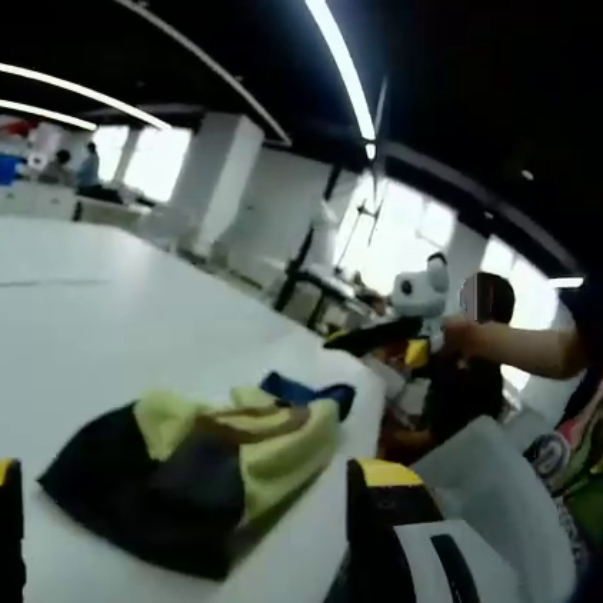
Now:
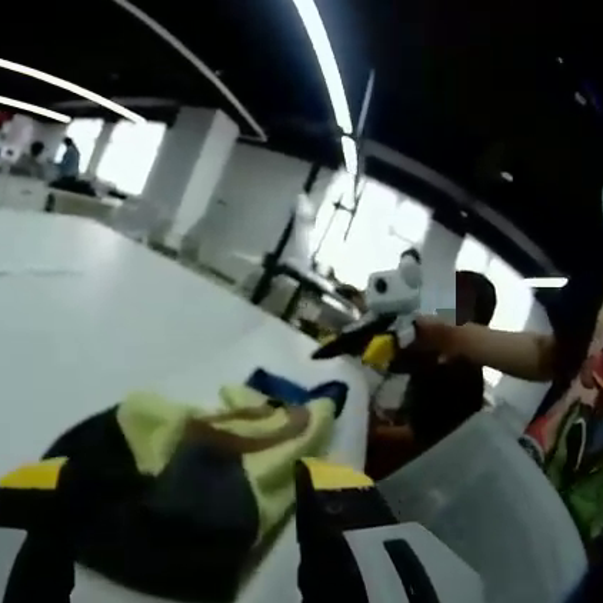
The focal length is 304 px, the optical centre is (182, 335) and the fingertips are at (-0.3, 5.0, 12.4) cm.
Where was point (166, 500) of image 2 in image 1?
[169, 481]
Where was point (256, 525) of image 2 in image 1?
[242, 506]
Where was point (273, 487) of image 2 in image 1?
[269, 475]
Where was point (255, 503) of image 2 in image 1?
[242, 487]
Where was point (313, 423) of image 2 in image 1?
[312, 420]
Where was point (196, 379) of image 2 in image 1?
[209, 379]
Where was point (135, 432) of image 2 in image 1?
[148, 424]
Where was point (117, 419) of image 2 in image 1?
[134, 413]
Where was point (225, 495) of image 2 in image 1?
[219, 479]
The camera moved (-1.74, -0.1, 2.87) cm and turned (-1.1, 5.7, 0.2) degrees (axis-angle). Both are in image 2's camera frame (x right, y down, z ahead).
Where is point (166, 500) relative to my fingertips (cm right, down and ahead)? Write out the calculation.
Match in image 1: (169, 481)
Lens distortion: noticeable, but triangulation still works here
Corrected for the turn = (169, 481) rotated by (1.1, -5.7, -0.2) degrees = (139, 475)
Shift in x = 139 - 166 = -27 px
Pixels from centre = 139 - 182 = -43 px
Depth = (focal length * move right - pixels from centre * move ahead) / shift = (304 * (-1.74) - (-43) * 2.87) / (-27) = (-528.96 - (-123.41)) / (-27) = -405.55 / (-27) = 15.0 cm
Right of the camera: about -0.9 cm
Down from the camera: about 9.1 cm
From the fingertips = (right, down, depth) - fingertips = (-0.9, 9.1, 15.0) - (-0.3, 5.0, 12.4) = (-0.6, 4.1, 2.6) cm
Between the fingers? no
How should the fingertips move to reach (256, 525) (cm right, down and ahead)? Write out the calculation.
Match in image 1: (242, 506)
Lens distortion: noticeable, but triangulation still works here
Corrected for the turn = (242, 506) rotated by (1.1, -5.7, -0.2) degrees = (211, 496)
Shift in x = 211 - 256 = -45 px
Pixels from centre = 211 - 182 = 29 px
Depth = (focal length * move right - pixels from centre * move ahead) / shift = (304 * (-1.74) - 29 * 2.87) / (-45) = (-528.96 - 83.23) / (-45) = -612.19 / (-45) = 13.6 cm
Right of the camera: about 4.0 cm
Down from the camera: about 10.1 cm
From the fingertips = (right, down, depth) - fingertips = (4.0, 10.1, 13.6) - (-0.3, 5.0, 12.4) = (4.3, 5.1, 1.2) cm
Between the fingers? no
